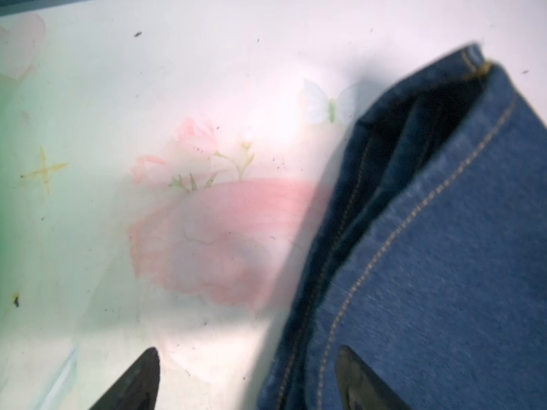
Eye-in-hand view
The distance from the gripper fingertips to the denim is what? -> 11.1 cm
